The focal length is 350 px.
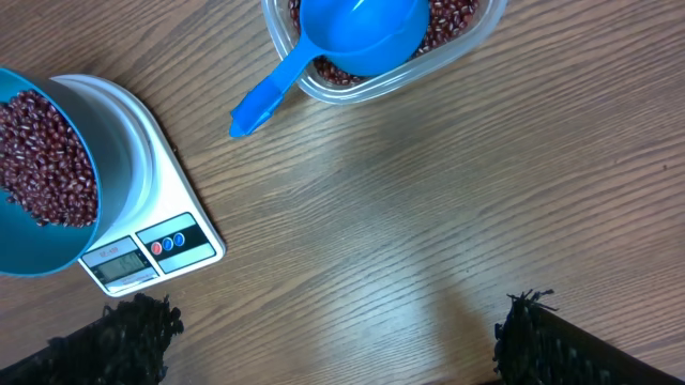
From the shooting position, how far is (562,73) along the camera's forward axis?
11.90 inches

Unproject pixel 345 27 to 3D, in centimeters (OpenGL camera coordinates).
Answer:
(0.4, 11.4, -24.1)

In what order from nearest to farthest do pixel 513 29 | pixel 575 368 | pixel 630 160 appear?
pixel 575 368, pixel 513 29, pixel 630 160

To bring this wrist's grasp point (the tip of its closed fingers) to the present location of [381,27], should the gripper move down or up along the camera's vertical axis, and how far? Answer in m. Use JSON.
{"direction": "up", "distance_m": 0.146}

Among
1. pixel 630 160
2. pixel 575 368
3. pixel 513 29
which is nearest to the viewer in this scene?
pixel 575 368

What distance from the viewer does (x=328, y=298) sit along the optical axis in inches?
14.98

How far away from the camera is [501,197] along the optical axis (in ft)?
1.102

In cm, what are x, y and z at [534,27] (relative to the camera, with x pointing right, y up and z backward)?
(16.7, 14.0, -29.4)

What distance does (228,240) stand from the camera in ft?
1.214

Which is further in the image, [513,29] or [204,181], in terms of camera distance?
[204,181]

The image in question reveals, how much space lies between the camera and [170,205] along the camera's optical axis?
1.118 ft

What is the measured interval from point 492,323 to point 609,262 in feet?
0.427

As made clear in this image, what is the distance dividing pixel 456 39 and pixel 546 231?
8.49 inches

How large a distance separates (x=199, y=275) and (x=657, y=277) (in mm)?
476

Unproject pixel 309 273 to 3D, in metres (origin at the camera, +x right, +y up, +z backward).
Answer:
(-0.032, -0.089, -0.374)

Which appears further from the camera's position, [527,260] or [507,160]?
[527,260]

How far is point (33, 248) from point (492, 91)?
1.411 ft

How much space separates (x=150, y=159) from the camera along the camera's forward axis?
1.044 feet

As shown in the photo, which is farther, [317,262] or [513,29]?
[317,262]

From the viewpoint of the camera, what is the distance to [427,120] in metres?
0.322

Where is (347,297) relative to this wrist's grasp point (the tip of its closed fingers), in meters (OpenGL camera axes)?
(0.009, -0.082, -0.283)

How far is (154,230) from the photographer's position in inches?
13.82

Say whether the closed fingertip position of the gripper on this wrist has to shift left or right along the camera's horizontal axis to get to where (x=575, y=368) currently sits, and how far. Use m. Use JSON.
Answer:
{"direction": "right", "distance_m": 0.048}

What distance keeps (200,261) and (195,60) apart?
201mm

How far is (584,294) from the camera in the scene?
35.6cm

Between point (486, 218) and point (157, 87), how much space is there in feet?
1.131

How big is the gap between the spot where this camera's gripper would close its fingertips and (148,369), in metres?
0.049
